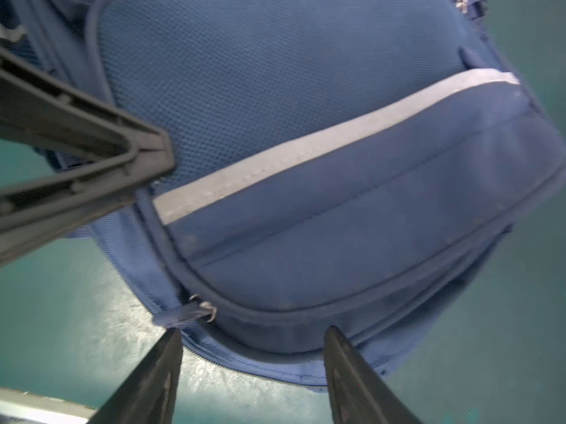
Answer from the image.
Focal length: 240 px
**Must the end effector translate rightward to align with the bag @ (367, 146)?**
yep

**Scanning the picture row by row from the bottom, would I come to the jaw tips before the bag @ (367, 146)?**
yep

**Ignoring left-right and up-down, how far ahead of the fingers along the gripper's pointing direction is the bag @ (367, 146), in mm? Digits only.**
56

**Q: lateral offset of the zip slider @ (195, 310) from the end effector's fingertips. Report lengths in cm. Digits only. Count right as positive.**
-2

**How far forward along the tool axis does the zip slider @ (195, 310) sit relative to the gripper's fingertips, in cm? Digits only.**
1

